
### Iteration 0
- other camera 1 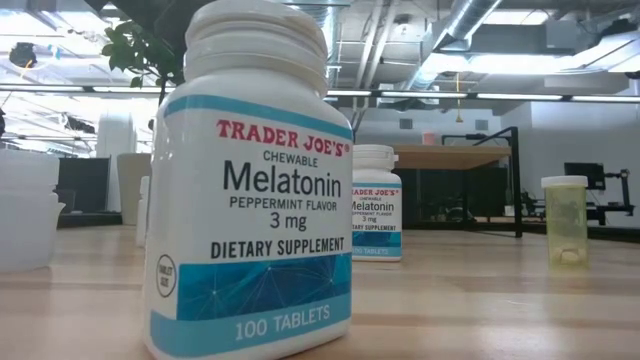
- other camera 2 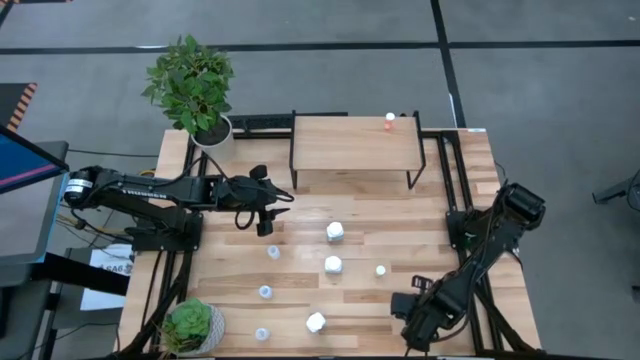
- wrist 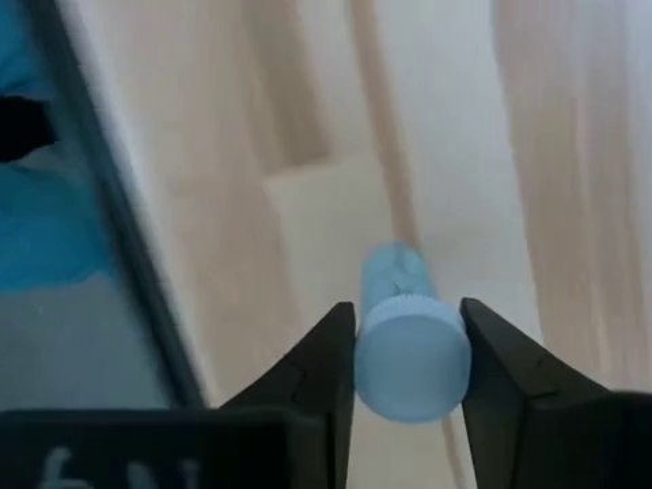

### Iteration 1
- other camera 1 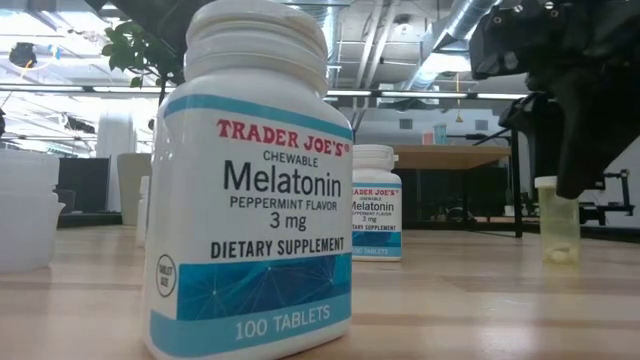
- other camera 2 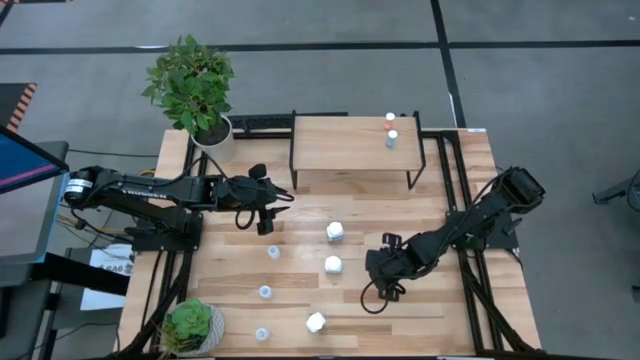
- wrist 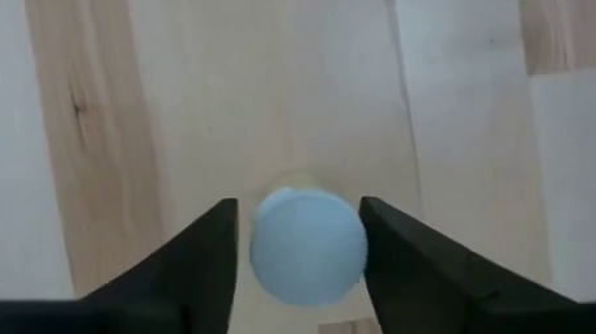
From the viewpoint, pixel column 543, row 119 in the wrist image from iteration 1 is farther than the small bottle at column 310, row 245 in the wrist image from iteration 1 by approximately 6.4 centimeters.
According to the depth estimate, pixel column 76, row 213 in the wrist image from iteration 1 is 15.2 centimeters from the camera.
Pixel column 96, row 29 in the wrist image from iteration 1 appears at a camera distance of 14.6 centimeters.
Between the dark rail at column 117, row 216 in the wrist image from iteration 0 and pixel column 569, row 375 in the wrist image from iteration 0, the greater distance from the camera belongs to the dark rail at column 117, row 216 in the wrist image from iteration 0.
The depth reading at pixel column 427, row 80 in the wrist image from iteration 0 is 14.4 centimeters.
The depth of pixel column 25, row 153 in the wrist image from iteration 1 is 14.9 centimeters.
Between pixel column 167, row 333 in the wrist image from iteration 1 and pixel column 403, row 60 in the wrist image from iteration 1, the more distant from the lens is pixel column 403, row 60 in the wrist image from iteration 1.
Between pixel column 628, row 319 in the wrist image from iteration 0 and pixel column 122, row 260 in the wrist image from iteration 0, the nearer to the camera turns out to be pixel column 628, row 319 in the wrist image from iteration 0.
